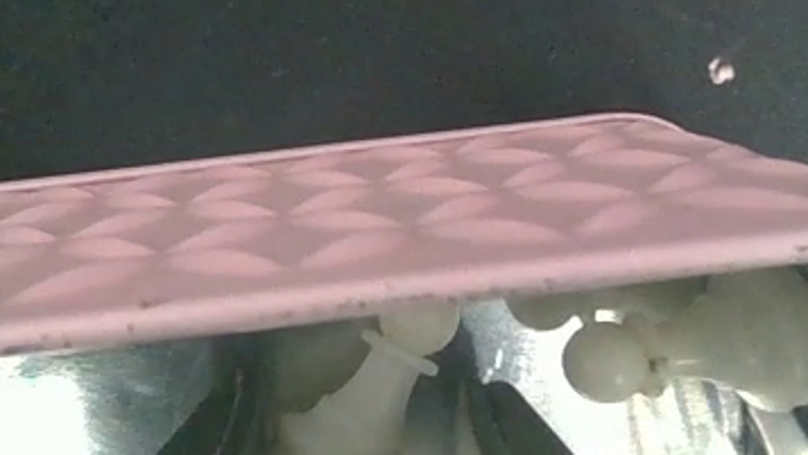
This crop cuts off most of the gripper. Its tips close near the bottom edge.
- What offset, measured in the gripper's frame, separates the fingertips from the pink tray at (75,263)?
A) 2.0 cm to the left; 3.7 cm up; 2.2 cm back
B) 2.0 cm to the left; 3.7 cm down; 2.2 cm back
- A
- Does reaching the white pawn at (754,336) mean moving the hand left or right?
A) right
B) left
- A
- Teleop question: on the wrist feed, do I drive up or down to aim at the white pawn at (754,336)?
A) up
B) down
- A
